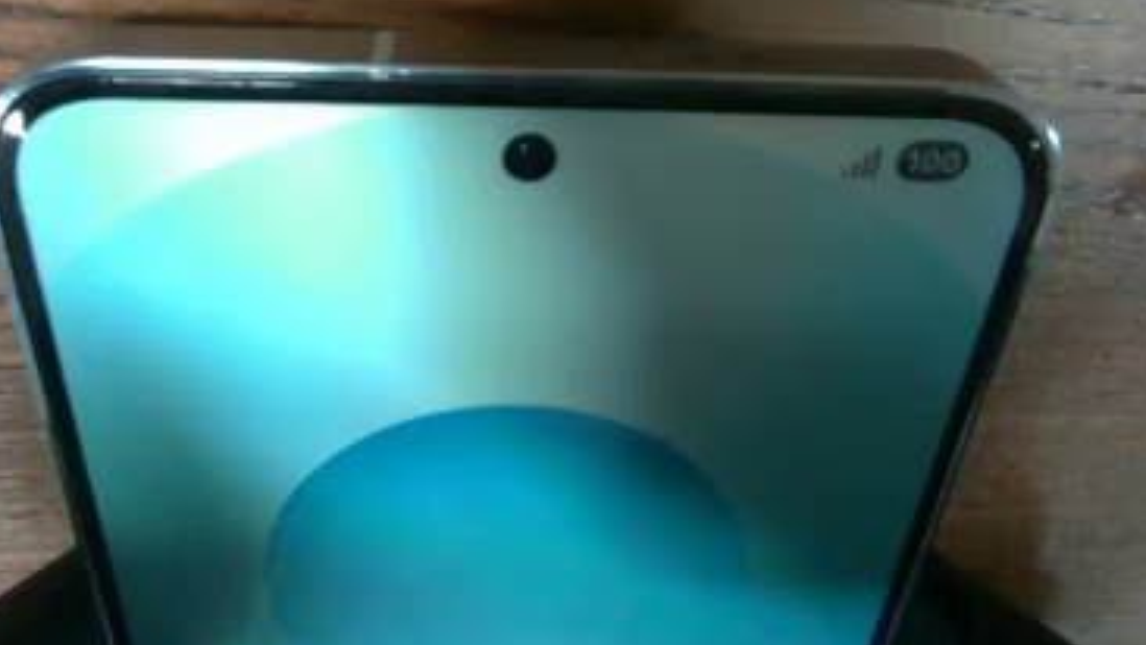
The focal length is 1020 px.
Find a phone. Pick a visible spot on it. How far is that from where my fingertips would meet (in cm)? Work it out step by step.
Where the fingertips would meet: pixel (505, 595), depth ≈ 9.5 cm
Phone: pixel (518, 339), depth ≈ 7.2 cm
Ahead = object depth - fingertip depth = 7.2 - 9.5 = -2.3 cm
Right of the fingertips ≈ 0.1 cm
Down from the fingertips ≈ -2.6 cm
Distance = √(ahead² + right² + down²) = √((-2.3)² + 0.1² + (-2.6)²) = 3.5 cm
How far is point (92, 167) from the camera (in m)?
0.063
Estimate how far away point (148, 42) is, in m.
0.067
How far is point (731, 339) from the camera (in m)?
0.073
